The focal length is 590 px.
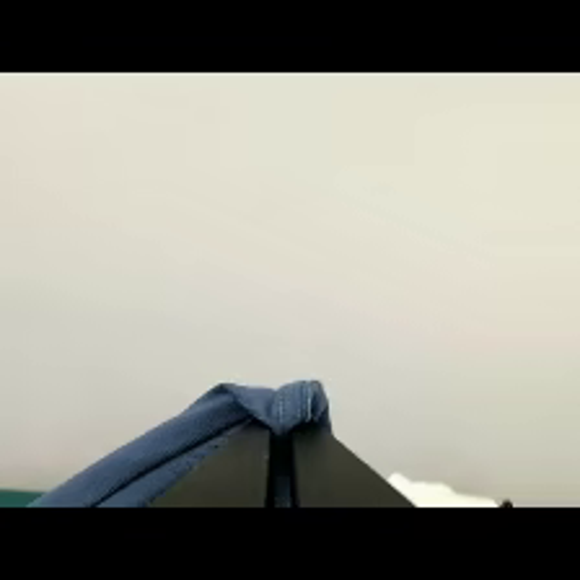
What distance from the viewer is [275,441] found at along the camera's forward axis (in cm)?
13.8

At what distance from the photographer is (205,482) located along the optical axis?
0.368 ft

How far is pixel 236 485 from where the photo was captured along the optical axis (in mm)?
111

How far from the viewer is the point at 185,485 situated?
11.2 centimetres

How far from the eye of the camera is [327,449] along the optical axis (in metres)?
0.13

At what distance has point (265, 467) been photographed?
12.0 centimetres

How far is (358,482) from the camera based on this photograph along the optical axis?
11.1 centimetres

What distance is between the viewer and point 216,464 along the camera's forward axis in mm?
120
